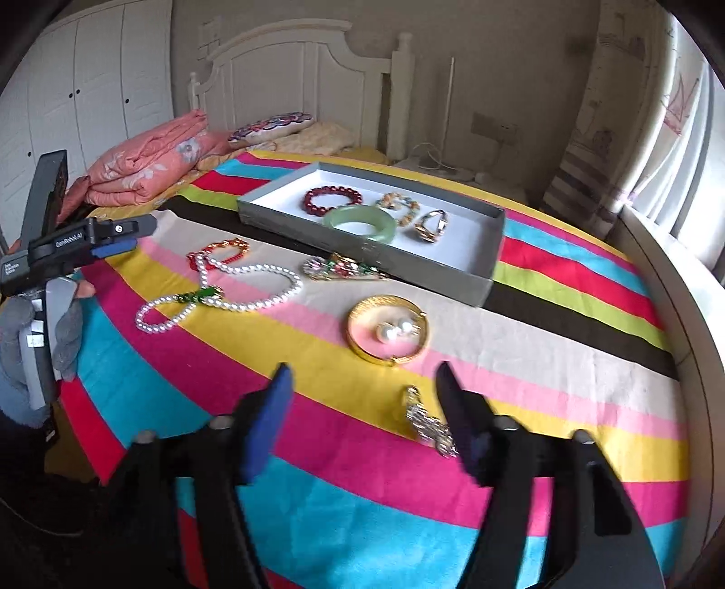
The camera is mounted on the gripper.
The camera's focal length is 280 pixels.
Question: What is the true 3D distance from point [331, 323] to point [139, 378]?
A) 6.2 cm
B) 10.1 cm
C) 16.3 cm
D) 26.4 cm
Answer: C

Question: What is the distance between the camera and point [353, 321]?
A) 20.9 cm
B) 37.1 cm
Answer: A

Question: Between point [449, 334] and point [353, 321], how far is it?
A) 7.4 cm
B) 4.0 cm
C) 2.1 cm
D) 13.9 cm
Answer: A

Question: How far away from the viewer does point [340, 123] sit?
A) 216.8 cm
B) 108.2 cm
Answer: B

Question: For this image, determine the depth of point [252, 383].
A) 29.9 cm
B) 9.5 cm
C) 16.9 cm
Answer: C

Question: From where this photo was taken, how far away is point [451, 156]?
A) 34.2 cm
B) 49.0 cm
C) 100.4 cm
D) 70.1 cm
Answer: C

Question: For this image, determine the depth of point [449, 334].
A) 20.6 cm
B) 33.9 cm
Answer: A

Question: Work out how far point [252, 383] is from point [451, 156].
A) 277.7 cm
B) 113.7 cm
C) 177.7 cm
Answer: B

